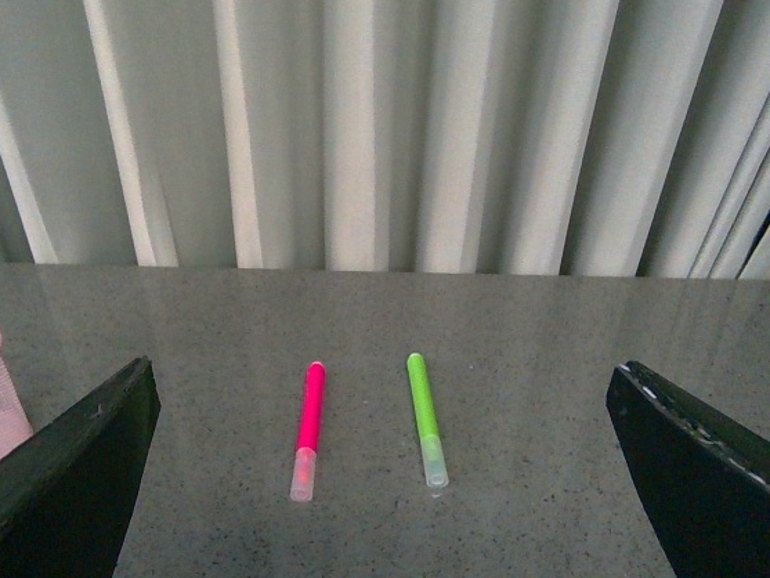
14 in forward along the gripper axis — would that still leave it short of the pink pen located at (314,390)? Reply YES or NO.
NO.
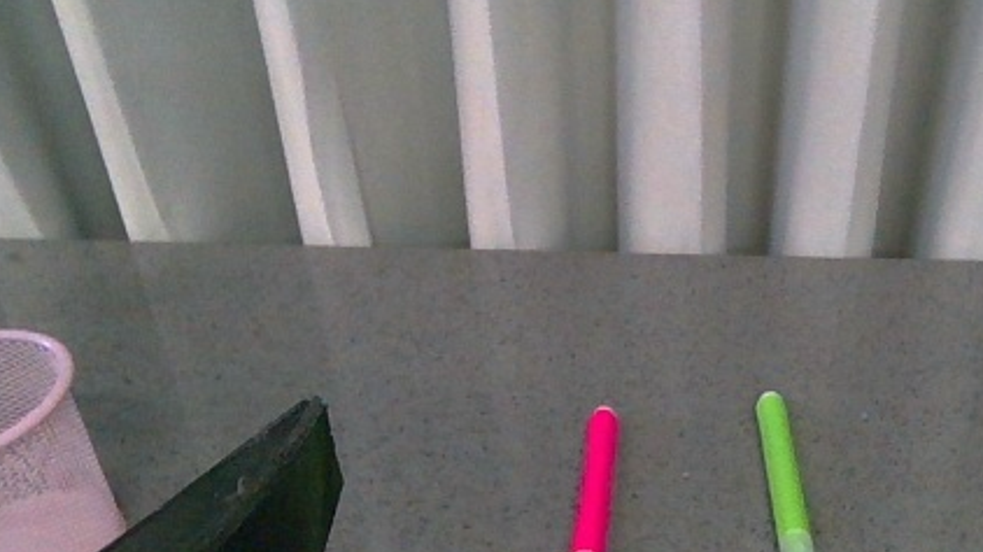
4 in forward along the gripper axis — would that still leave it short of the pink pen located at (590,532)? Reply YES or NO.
YES.
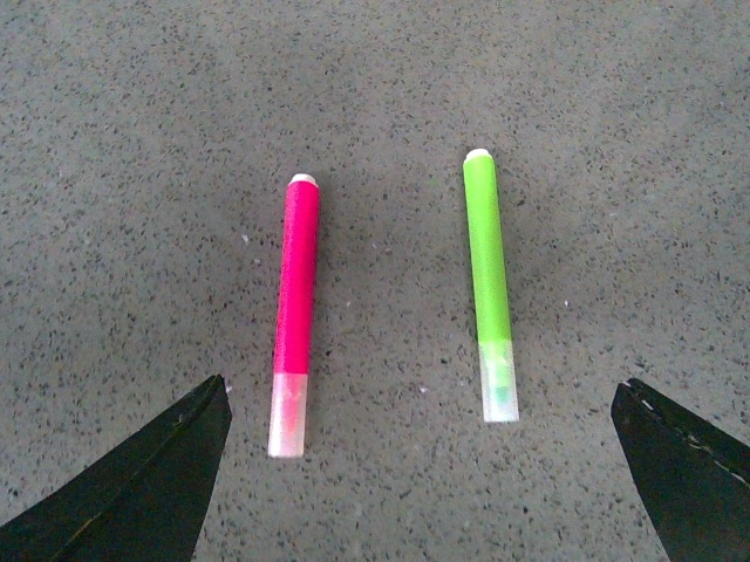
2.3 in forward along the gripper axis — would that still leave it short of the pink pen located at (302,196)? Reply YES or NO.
YES.
